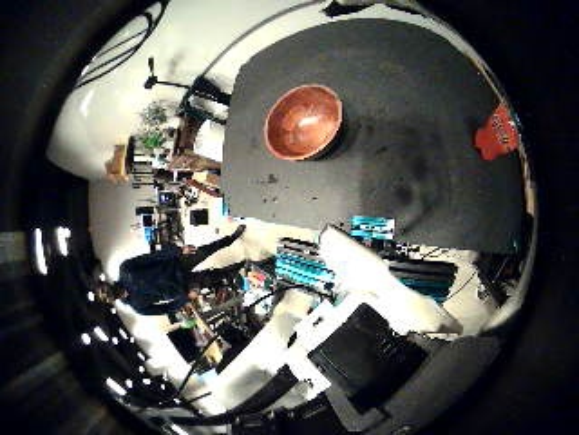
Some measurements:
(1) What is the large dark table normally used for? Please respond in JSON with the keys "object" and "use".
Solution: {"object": "table", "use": "supporting items and providing a flat surface to work on"}
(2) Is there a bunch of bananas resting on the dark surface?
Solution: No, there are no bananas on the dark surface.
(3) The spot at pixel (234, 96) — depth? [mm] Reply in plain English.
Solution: Close to 544 mm.
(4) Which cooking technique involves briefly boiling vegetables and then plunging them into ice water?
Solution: Blanching
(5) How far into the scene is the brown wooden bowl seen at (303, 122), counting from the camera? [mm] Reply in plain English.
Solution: Approximately 327 mm.
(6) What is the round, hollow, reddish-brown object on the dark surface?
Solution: The round, hollow, reddish-brown object is a bowl.
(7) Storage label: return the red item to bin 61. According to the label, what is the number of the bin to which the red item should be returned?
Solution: Bin 61
